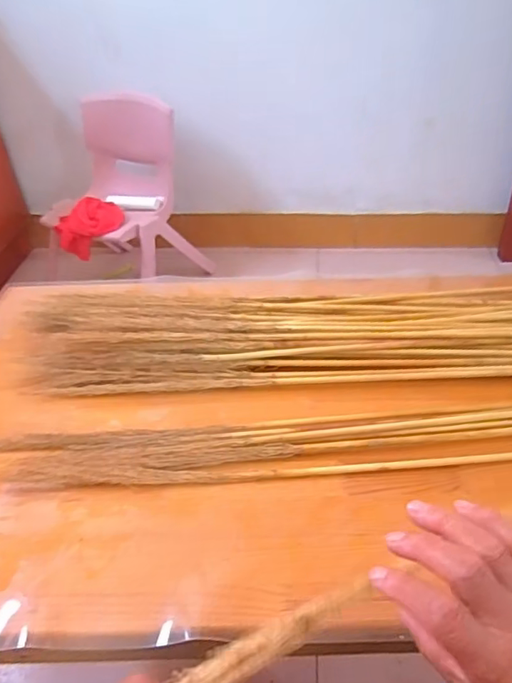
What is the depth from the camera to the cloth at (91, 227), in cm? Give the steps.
Edges: (110, 202), (63, 250)
True span across the view ≈ 17.3 cm
Span in the image = √((110 - 63)² + (250 - 202)²) = 67 px
Focal length ≈ 540 px
Distance from the camera = focal length × true span / span in the image = 540 × 17.3 / 67 = 139.4 cm
